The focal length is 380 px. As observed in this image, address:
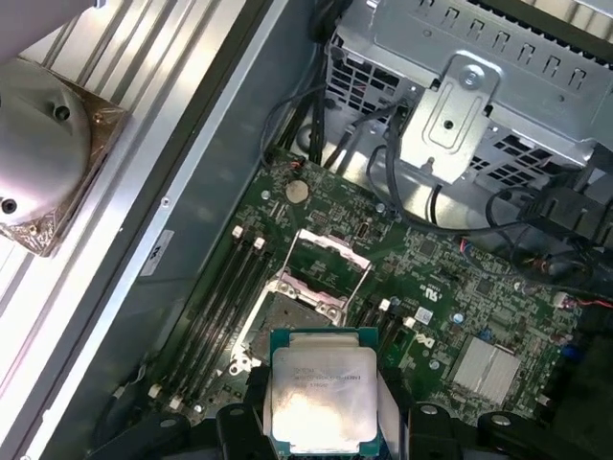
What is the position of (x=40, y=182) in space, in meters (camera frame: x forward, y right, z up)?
(0.320, -0.224, 0.044)

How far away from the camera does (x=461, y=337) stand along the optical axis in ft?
1.056

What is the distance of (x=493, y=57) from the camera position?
0.255 metres

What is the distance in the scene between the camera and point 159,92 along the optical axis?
1.209 feet

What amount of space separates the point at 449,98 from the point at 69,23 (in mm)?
374

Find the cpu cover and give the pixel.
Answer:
[330, 254]

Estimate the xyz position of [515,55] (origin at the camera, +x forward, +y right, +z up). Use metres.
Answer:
(0.255, 0.143, 0.121)

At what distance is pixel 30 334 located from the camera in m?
0.353

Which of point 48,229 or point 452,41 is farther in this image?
point 48,229

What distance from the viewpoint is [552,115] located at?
0.829 feet

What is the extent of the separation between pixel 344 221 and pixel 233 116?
153 mm

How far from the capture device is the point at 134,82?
0.370 meters

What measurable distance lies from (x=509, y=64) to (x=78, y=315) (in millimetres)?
300

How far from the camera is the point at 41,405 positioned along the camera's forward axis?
0.178 metres

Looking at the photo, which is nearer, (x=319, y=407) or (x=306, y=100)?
(x=319, y=407)

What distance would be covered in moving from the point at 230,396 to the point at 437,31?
32.2 cm

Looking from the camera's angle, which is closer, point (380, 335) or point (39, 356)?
point (380, 335)

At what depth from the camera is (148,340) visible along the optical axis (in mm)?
296
